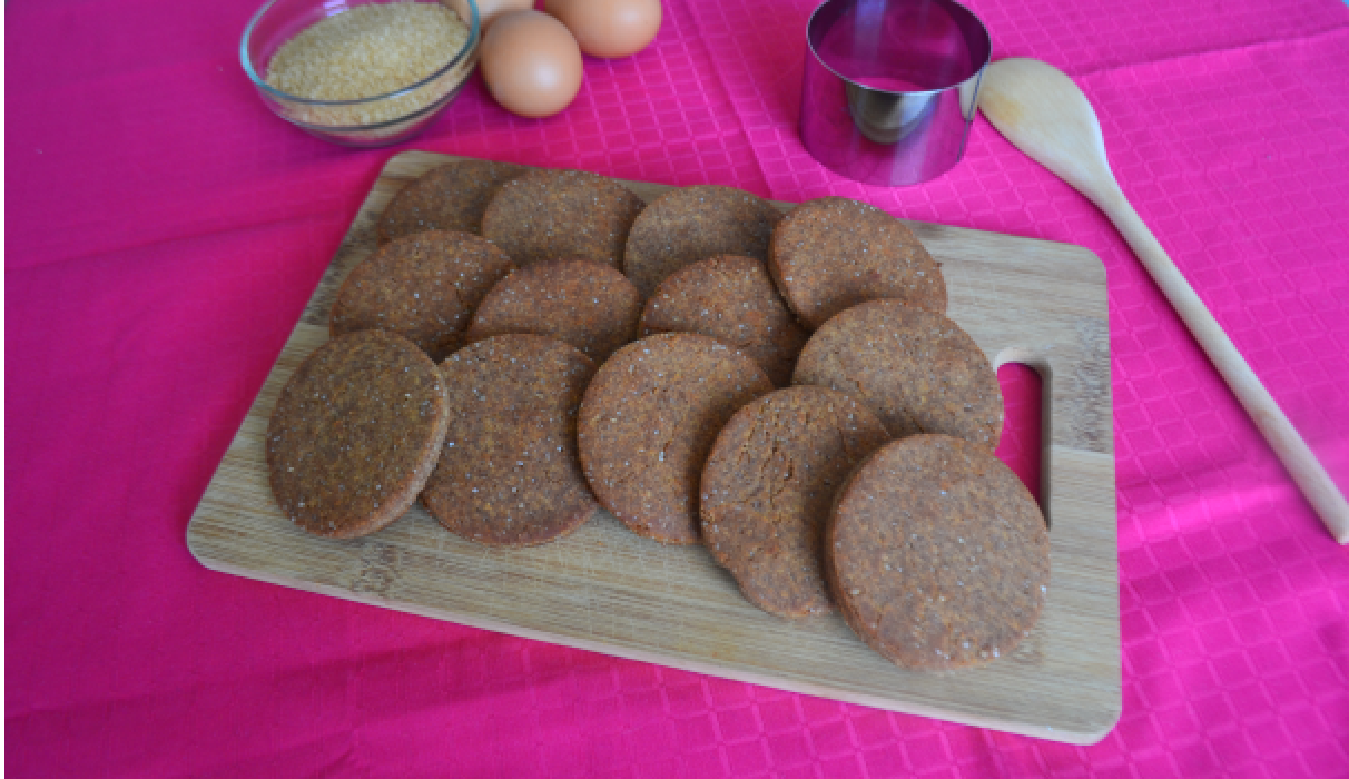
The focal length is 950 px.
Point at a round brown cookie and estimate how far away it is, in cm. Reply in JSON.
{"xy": [938, 555], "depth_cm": 28.9}
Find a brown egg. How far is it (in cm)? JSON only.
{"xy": [530, 63], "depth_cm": 43.7}
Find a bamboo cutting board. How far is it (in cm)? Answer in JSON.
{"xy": [688, 586], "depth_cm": 31.4}
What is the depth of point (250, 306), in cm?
40.8
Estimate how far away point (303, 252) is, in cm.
42.5
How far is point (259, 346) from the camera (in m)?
0.396
